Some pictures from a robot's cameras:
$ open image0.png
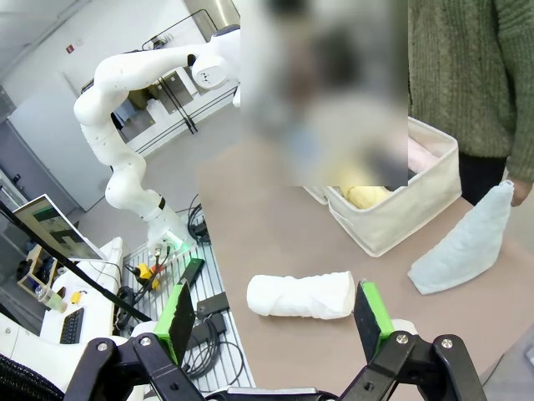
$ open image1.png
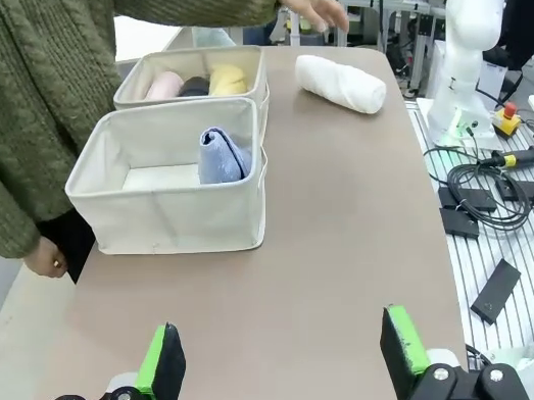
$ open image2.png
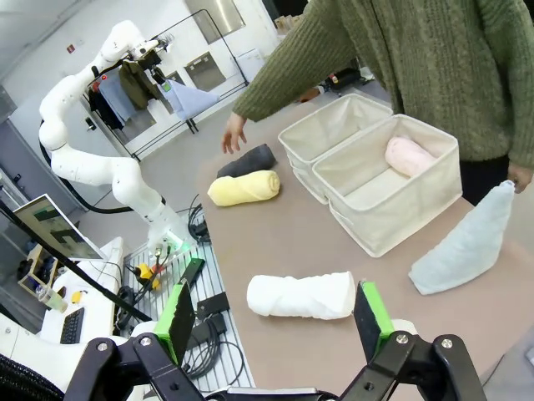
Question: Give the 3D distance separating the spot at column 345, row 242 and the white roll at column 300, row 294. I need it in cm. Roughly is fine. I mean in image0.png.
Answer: 20 cm

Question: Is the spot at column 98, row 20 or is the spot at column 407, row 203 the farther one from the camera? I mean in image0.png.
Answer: the spot at column 98, row 20

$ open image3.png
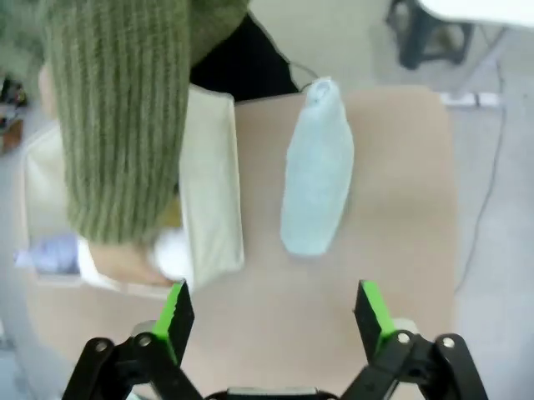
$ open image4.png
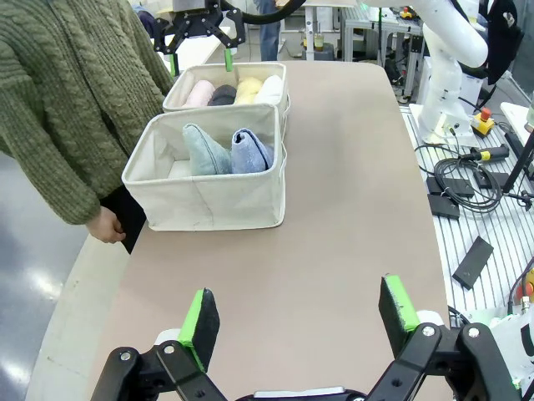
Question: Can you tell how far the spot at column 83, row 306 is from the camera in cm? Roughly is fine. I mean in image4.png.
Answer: 144 cm

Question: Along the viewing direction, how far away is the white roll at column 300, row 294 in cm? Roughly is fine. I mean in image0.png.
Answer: 54 cm

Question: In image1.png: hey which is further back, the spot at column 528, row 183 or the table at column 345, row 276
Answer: the spot at column 528, row 183

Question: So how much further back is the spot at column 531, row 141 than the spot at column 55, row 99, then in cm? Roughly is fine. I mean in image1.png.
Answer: 41 cm

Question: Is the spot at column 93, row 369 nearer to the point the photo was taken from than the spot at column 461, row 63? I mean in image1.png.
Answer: yes

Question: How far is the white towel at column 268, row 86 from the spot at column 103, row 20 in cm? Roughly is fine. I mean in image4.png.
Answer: 44 cm

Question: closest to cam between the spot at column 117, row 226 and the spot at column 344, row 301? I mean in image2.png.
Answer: the spot at column 344, row 301

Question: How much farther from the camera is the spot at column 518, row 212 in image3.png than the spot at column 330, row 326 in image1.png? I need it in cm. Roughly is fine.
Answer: 56 cm

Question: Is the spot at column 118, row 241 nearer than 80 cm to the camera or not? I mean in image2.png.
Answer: no

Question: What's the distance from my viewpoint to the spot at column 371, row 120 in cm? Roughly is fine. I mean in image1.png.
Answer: 80 cm

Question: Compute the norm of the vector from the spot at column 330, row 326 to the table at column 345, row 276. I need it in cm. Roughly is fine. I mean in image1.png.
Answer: 9 cm

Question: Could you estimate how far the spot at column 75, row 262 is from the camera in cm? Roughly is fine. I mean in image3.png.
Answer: 50 cm

